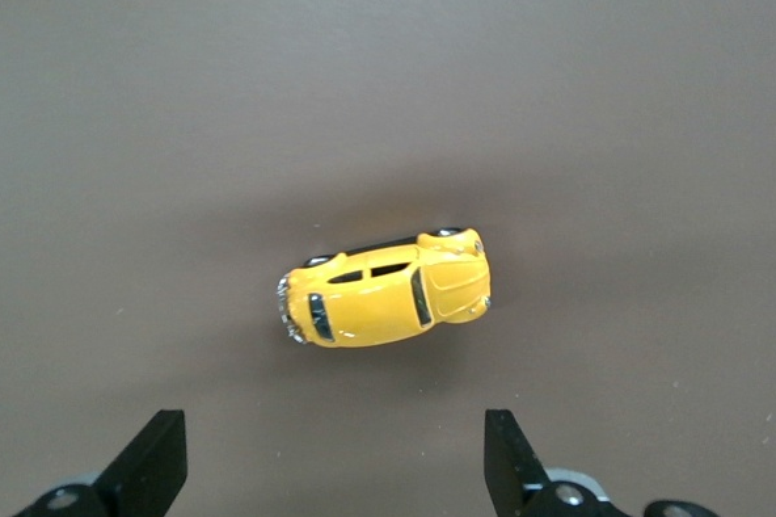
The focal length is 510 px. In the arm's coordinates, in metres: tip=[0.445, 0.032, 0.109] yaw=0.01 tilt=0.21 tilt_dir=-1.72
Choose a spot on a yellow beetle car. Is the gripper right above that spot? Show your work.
Yellow beetle car: pixel (378, 293)
Spot straight below the gripper: (351, 309)
Error right in the picture ≈ 0.013 m
Error up in the picture ≈ 0.008 m
Picture right, in the arm's axes = (cos(yaw), sin(yaw)) = (cos(0.01), sin(0.01)) = (1.000, 0.010)
Picture up, in the arm's axes = (-sin(yaw), cos(yaw)) = (-0.010, 1.000)
Move = error right × picture right + error up × picture up = 0.013 × (1.000, 0.010) + 0.008 × (-0.010, 1.000) = (0.013, 0.008) m
New position = tip + move = (0.445, 0.032) + (0.013, 0.008) = (0.458, 0.040) m
Distance to move = √(0.013² + 0.008²) = 0.015 m
Lined up (within 0.02 m)? 0.015 < 0.02, so yes
